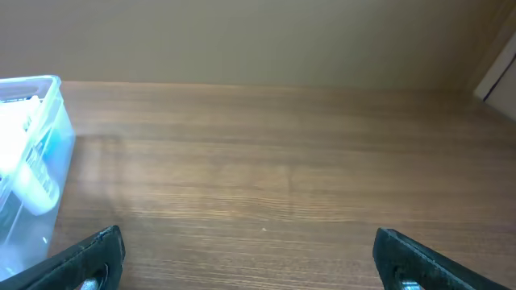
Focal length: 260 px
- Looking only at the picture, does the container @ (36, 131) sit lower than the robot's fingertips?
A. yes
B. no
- B. no
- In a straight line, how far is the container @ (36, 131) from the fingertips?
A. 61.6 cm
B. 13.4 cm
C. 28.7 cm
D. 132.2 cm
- C. 28.7 cm
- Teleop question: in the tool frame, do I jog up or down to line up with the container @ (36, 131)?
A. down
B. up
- A. down
